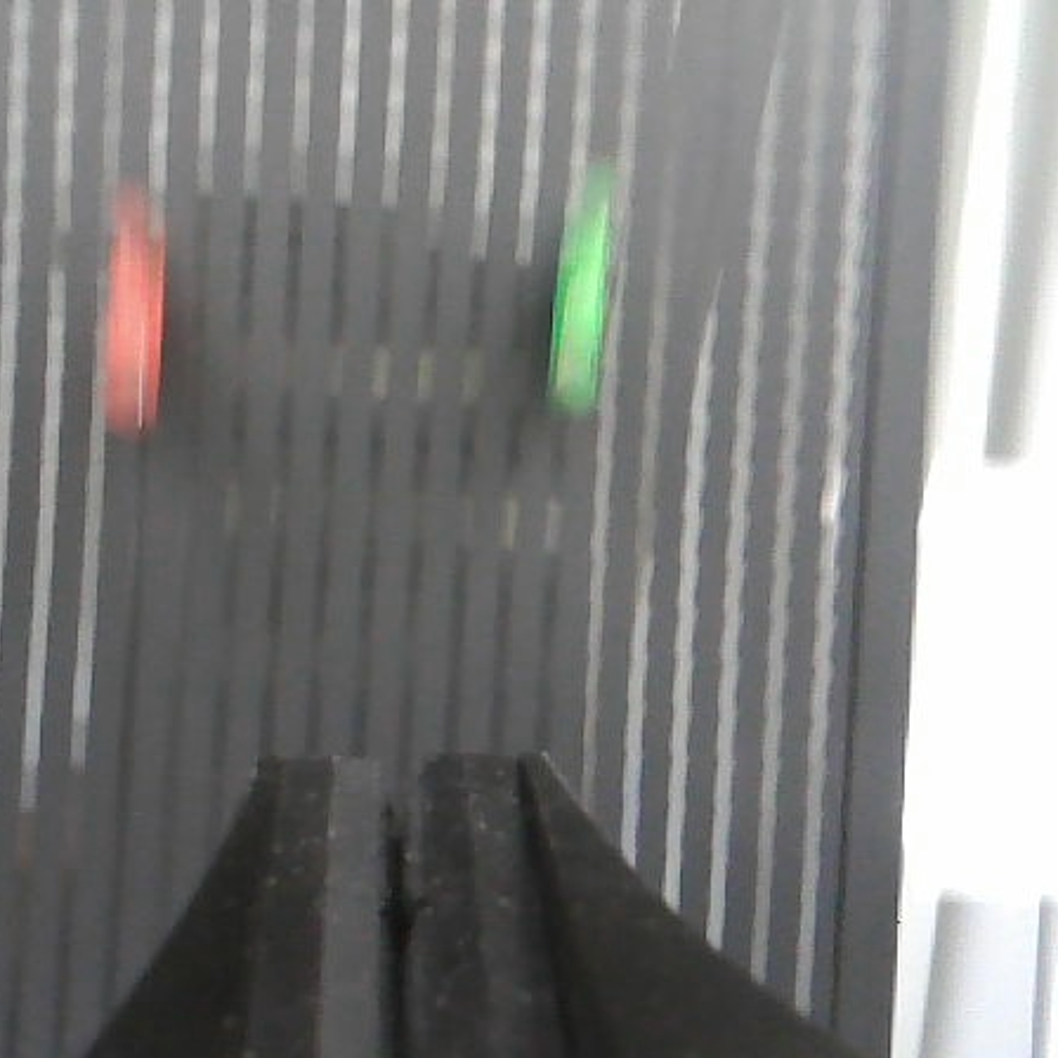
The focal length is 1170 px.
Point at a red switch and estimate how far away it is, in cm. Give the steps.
Position in the image: (133, 310)
Endpoints: (128, 433), (140, 190)
Span in pixels = √((140 − 128)² + (433 − 190)²) = 243 px
True span ≈ 8.5 cm
Distance = focal length × true span / span in pixels = 1170 × 8.5 / 243 = 40.9 cm
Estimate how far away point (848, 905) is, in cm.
41.2
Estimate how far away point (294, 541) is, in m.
0.412
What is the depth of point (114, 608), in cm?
40.8
